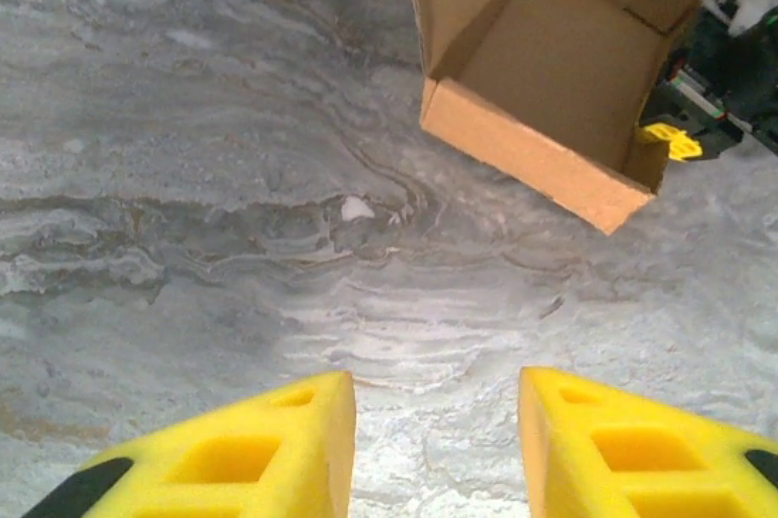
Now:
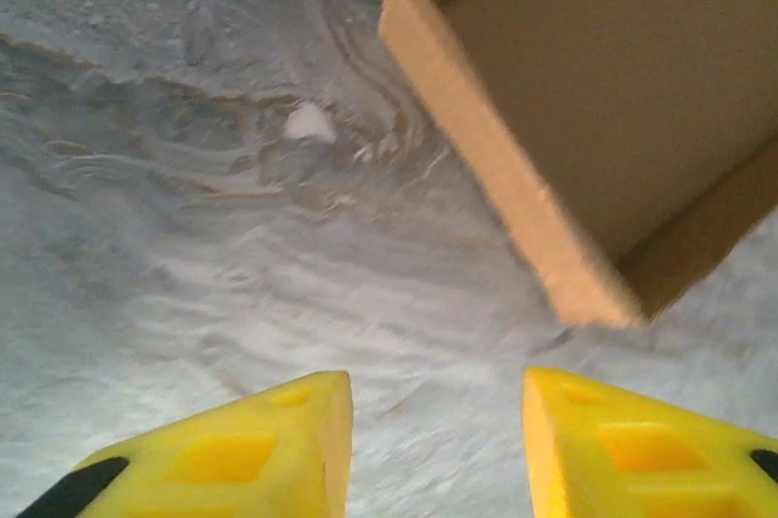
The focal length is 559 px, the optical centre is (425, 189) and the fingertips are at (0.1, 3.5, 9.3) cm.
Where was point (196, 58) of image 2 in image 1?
[275, 186]
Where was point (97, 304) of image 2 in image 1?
[257, 349]
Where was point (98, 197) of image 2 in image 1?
[239, 283]
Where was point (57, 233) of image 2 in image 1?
[220, 310]
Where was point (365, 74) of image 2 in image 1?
[380, 172]
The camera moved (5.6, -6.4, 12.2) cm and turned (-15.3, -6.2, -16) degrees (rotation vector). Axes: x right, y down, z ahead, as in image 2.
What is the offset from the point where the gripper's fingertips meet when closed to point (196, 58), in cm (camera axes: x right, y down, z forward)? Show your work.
Same point in image 1: (275, 186)
Lens distortion: small
With the camera's turn undone = (275, 186) rotated by (15.3, 6.2, 16) degrees = (360, 2)
Shift in x = 360 - 196 = 164 px
Pixels from centre = 360 - 425 = -65 px
Depth = (focal length × move right - pixels from centre × move ahead) / shift = (559 × 5.6 - (-65) × 12.2) / 164 = (3130.4 - (-793)) / 164 = 3923.4 / 164 = 23.9 cm
Right of the camera = (x - centre x) × depth / focal length = (196 - 425) × 23.9 / 559 = -9.8 cm
Down from the camera = (y - centre y) × depth / focal length = (58 - 189) × 23.9 / 559 = -5.6 cm
Offset = (right, down, depth) - fingertips = (-9.8, -5.6, 23.9) - (0.1, 3.5, 9.3) = (-9.9, -9.1, 14.6) cm
If I closed now, would that point be between the fingertips? no
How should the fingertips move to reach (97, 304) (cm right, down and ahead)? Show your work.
Same point in image 1: (257, 349)
Lens distortion: small
With the camera's turn undone = (257, 349) rotated by (15.3, 6.2, 16) degrees = (309, 154)
Shift in x = 309 - 97 = 212 px
Pixels from centre = 309 - 425 = -116 px
Depth = (focal length × move right - pixels from centre × move ahead) / shift = (559 × 5.6 - (-116) × 12.2) / 212 = (3130.4 - (-1415.2)) / 212 = 4545.6 / 212 = 21.4 cm
Right of the camera ≈ -12.7 cm
Down from the camera ≈ 4.5 cm
Offset = (right, down, depth) - fingertips = (-12.7, 4.5, 21.4) - (0.1, 3.5, 9.3) = (-12.8, 1.0, 12.1) cm
If I closed now, would that point be between the fingertips? no
